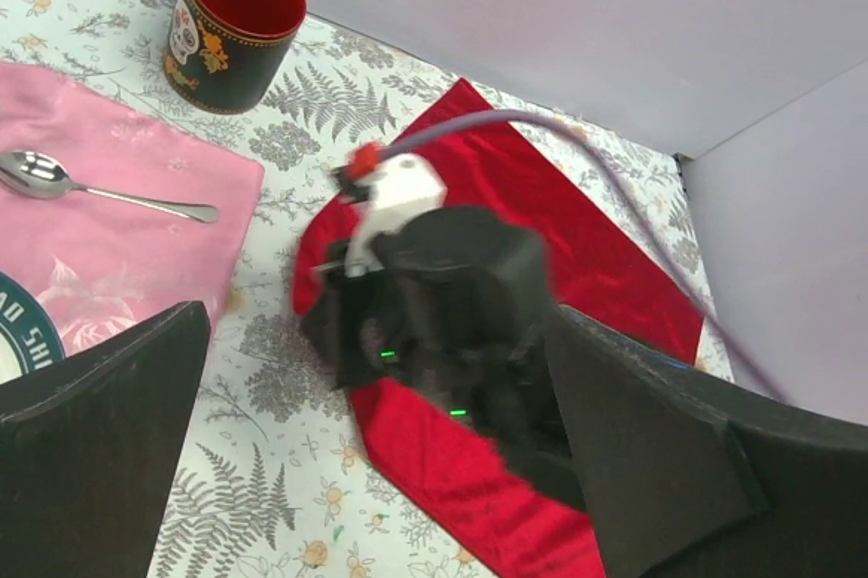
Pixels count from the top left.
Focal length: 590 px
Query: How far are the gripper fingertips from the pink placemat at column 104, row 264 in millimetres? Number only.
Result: 366
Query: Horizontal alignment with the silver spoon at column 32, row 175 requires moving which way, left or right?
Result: left
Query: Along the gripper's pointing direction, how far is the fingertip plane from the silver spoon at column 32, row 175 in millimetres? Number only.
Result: 233
